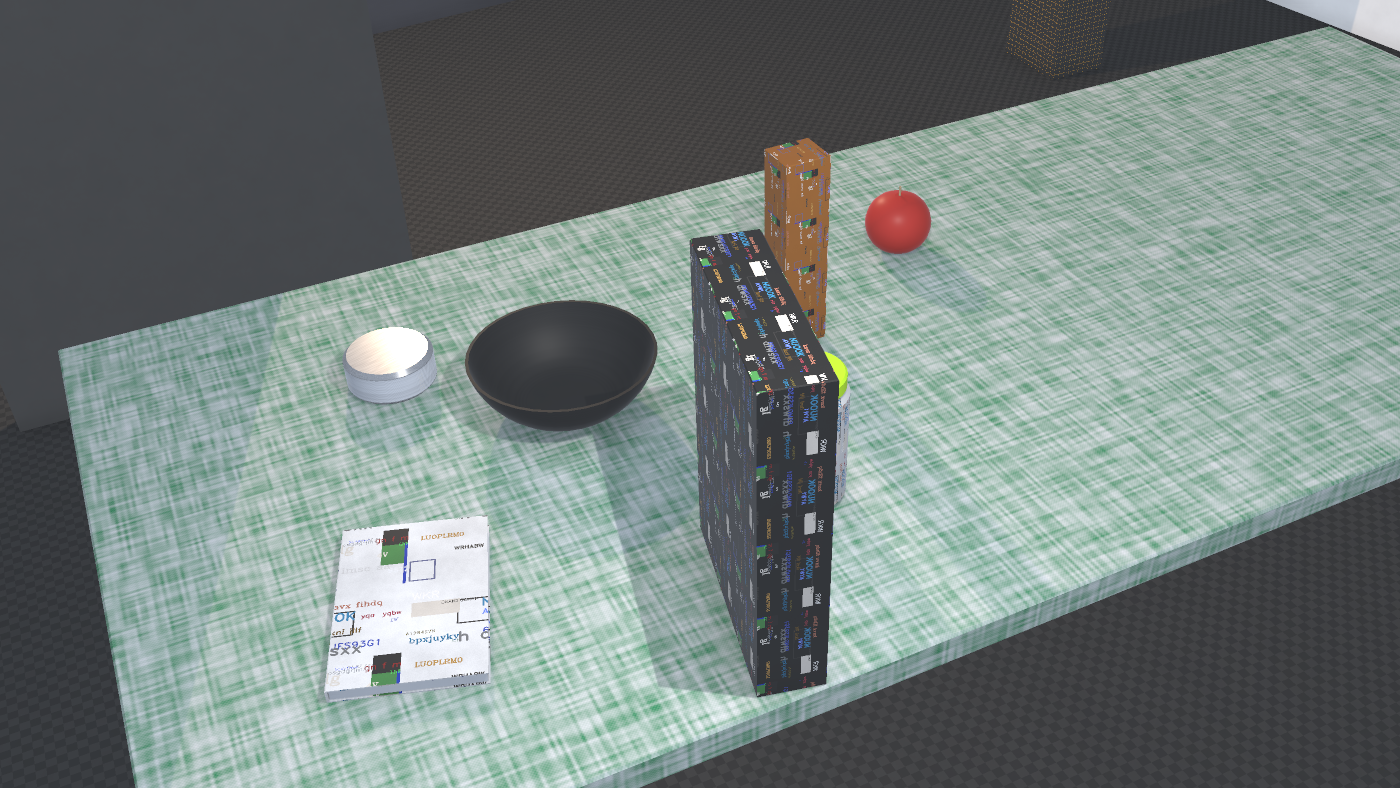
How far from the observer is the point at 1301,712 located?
1.883 meters

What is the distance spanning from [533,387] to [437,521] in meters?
0.203

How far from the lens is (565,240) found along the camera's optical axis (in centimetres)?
152.4

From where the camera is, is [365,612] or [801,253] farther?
[801,253]

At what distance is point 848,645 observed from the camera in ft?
3.405

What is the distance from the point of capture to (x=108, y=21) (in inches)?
84.46

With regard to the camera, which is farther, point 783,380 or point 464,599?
point 464,599

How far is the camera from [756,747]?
1.861 meters

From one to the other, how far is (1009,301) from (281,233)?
4.974ft

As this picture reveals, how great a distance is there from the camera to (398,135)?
336.1cm

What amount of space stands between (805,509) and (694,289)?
0.629 ft

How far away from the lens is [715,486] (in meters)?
1.036

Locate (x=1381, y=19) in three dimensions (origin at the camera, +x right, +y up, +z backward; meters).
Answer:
(1.788, 0.983, -3.608)

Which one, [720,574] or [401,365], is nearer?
[720,574]

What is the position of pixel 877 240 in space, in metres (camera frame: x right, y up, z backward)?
(0.188, 0.163, -1.459)

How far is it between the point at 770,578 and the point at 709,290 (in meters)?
0.199

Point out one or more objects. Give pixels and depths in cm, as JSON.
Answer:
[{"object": "book", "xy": [411, 610], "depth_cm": 106.3}]

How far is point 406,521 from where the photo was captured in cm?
116.2
